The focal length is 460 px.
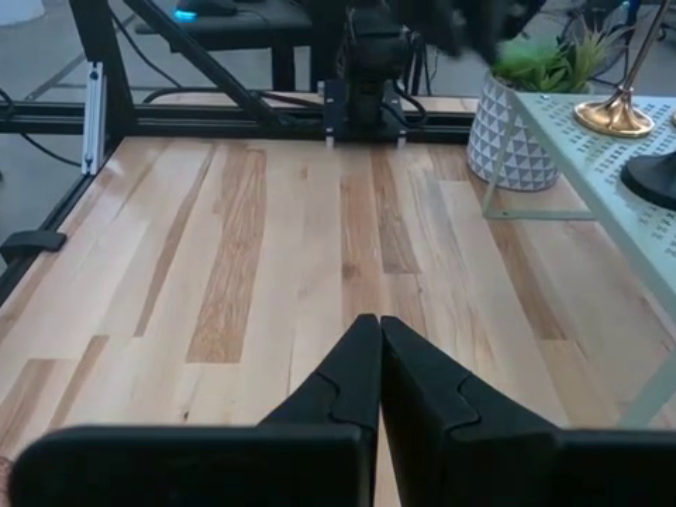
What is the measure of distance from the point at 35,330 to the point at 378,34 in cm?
51.0

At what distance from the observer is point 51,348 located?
15.10 inches

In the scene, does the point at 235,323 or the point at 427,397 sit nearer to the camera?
the point at 427,397

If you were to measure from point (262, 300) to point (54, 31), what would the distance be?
4.080m

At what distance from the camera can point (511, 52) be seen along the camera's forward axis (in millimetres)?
550

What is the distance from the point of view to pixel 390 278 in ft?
1.535

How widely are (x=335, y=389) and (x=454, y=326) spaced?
1.223 ft

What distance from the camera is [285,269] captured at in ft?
1.544

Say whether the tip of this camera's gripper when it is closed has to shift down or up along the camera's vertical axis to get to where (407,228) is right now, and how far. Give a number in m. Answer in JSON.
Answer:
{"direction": "up", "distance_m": 0.048}

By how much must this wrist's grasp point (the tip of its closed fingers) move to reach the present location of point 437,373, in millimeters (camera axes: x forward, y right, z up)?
(-36, 6, 0)

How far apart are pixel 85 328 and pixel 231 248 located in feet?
0.523

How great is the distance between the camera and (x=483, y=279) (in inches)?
18.57

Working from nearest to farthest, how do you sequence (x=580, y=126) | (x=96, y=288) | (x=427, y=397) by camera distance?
(x=427, y=397), (x=580, y=126), (x=96, y=288)

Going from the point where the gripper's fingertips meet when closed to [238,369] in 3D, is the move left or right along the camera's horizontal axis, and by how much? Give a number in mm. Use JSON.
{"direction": "left", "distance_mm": 92}

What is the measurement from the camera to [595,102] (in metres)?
0.434

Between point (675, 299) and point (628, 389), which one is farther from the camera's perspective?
point (628, 389)

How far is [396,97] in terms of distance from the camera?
732 millimetres

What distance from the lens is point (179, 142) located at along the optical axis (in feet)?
2.178

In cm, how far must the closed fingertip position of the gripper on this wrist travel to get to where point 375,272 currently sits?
36.5

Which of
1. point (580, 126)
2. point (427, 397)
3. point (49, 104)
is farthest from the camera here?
point (49, 104)

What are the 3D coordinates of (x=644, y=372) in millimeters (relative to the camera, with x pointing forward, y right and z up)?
(391, 263, -102)

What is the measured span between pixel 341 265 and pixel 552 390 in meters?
0.225

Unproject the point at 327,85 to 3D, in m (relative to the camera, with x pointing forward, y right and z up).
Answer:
(0.773, -0.018, 0.284)

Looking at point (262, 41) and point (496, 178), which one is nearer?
point (496, 178)

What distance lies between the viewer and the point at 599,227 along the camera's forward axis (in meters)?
0.547

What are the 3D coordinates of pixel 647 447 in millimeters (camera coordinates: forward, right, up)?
(35, 24, -15)

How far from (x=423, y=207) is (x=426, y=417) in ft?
1.687
